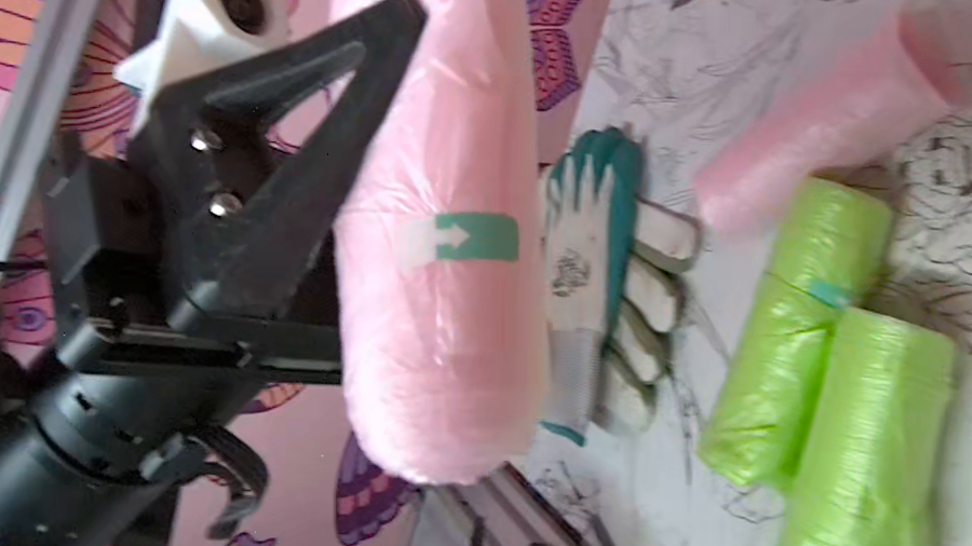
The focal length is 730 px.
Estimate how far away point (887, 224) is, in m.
0.348
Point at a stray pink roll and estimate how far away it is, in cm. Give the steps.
Pixel: (826, 138)
Edge pixels: (695, 199), (944, 48)
Size in the image = √((944 − 695)² + (199 − 48)²) = 291 px
True size ≈ 14.6 cm
Depth = focal length × true size / size in the image = 730 × 14.6 / 291 = 36.6 cm
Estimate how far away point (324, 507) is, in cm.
66.6
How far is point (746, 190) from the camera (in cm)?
40.1
